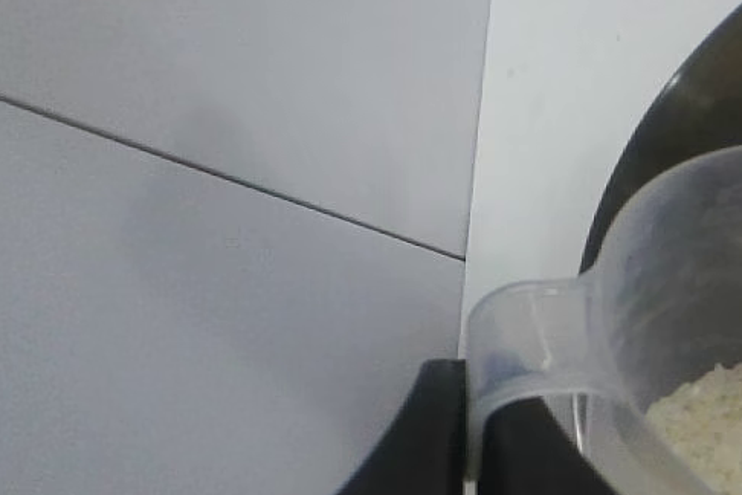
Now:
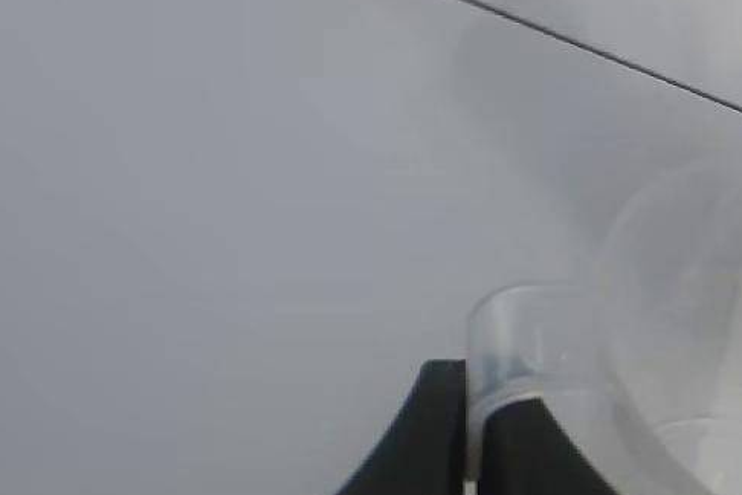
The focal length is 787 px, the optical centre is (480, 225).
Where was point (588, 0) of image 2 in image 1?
[262, 158]
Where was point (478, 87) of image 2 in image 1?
[146, 261]
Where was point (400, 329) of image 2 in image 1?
out of view
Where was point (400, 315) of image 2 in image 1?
out of view
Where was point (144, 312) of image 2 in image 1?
out of view
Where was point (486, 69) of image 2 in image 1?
[153, 241]
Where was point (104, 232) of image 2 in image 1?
out of view
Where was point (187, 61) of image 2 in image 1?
out of view
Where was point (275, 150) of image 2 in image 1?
out of view
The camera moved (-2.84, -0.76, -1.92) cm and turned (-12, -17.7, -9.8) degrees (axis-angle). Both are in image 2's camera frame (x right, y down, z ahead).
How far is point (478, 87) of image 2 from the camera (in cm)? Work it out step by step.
Same point in image 1: (146, 261)
Lens distortion: small
Corrected for the turn = (146, 261) rotated by (12, 17.7, 9.8) degrees = (416, 64)
Parallax in x = 416 - 478 = -62 px
Pixels from centre = 416 - 480 = -64 px
Depth = (focal length × move right - pixels from centre × move ahead) / parallax = (787 × (-2.84) - (-64) × (-1.92)) / (-62) = (-2235.08 - 122.88) / (-62) = -2357.96 / (-62) = 38.0 cm
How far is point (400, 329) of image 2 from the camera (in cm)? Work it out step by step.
Same point in image 1: out of view, so can't triangulate
Depth ≈ 37.0 cm
